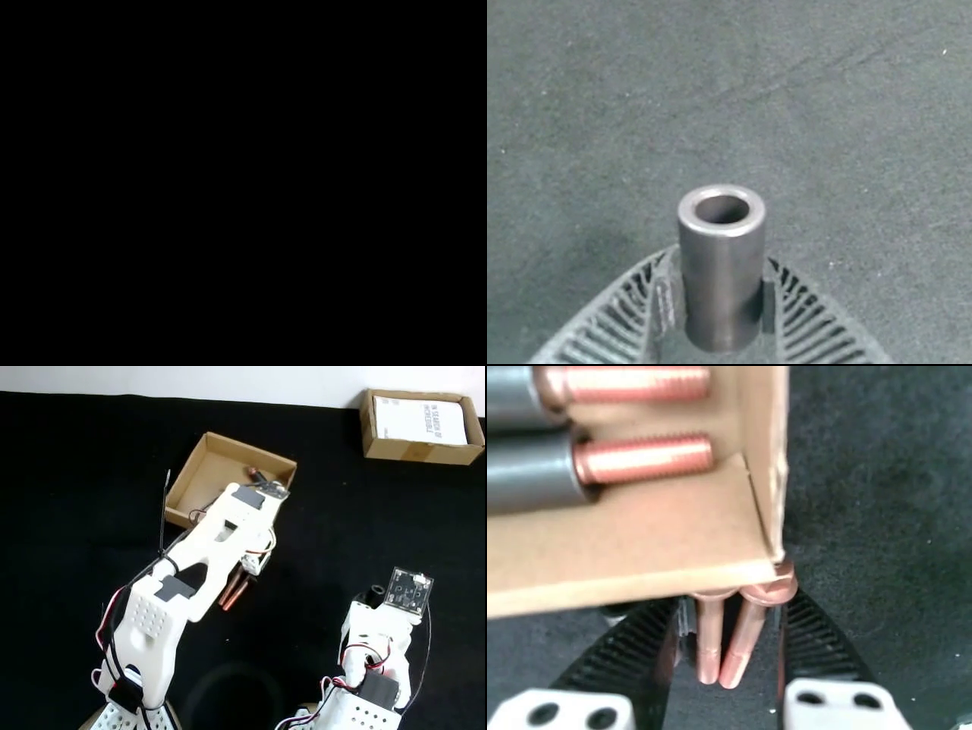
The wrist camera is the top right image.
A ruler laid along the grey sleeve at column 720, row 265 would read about 0.042 meters.
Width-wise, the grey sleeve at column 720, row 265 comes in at 0.019 meters.
